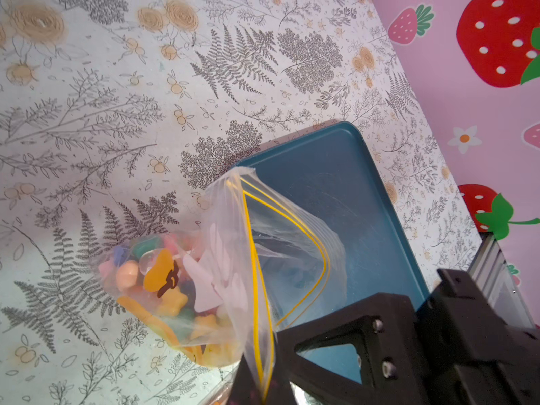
Estimate how far from the lens the spot at pixel column 59, row 272 is.
(a) 261mm
(b) 183mm
b
I want the depth gap: how far behind the spot at pixel column 127, row 71 is the spot at pixel column 499, row 285?
(a) 185mm
(b) 291mm
b
Distance of the spot at pixel column 31, row 305 from camera < 100mm?
(a) No
(b) Yes
a
how far the spot at pixel column 431, row 199 from the spot at pixel column 127, row 71
(a) 1115mm
(b) 549mm
b
